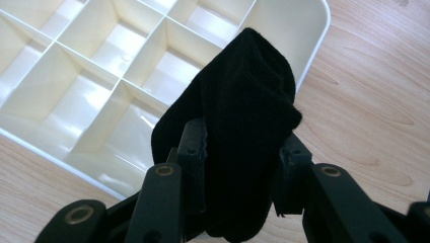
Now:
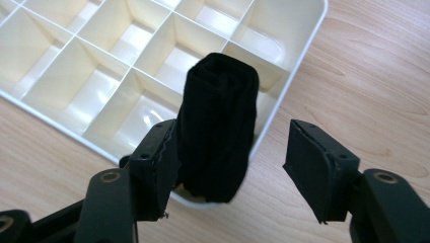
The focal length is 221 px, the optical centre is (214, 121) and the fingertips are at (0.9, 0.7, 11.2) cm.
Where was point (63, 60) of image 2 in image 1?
[42, 68]
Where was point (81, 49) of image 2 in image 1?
[63, 54]
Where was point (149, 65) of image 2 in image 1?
[140, 72]
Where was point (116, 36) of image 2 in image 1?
[101, 38]
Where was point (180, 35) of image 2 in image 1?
[172, 39]
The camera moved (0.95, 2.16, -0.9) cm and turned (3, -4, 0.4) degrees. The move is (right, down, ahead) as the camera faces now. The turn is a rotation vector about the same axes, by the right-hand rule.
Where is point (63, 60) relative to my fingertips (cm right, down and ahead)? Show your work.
Same point in image 1: (42, 68)
Lens distortion: small
With the camera's turn undone = (42, 68) rotated by (-3, 4, -0.4) degrees = (67, 83)
Shift in y = 83 - 60 = 23 px
Pixels from centre = 83 - 121 = -38 px
Depth = (focal length * move down - pixels from centre * move ahead) / shift = (221 * 2.16 - (-38) * (-0.9)) / 23 = (477.36 - 34.2) / 23 = 443.16 / 23 = 19.3 cm
Right of the camera = (x - centre x) * depth / focal length = (63 - 214) * 19.3 / 221 = -13.2 cm
Down from the camera = (y - centre y) * depth / focal length = (60 - 121) * 19.3 / 221 = -5.3 cm
From the fingertips = (right, down, depth) - fingertips = (-13.2, -5.3, 19.3) - (0.9, 0.7, 11.2) = (-14.1, -6.0, 8.1) cm
Is that point where the fingertips would close? no
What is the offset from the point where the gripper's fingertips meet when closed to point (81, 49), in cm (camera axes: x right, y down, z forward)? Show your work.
Same point in image 1: (63, 54)
Lens distortion: small
With the camera's turn undone = (63, 54) rotated by (-3, 4, -0.4) degrees = (86, 70)
Shift in y = 70 - 49 = 21 px
Pixels from centre = 70 - 121 = -51 px
Depth = (focal length * move down - pixels from centre * move ahead) / shift = (221 * 2.16 - (-51) * (-0.9)) / 21 = (477.36 - 45.9) / 21 = 431.46 / 21 = 20.5 cm
Right of the camera = (x - centre x) * depth / focal length = (81 - 214) * 20.5 / 221 = -12.3 cm
Down from the camera = (y - centre y) * depth / focal length = (49 - 121) * 20.5 / 221 = -6.7 cm
From the fingertips = (right, down, depth) - fingertips = (-12.3, -6.7, 20.5) - (0.9, 0.7, 11.2) = (-13.2, -7.4, 9.3) cm
Is that point where the fingertips would close? no
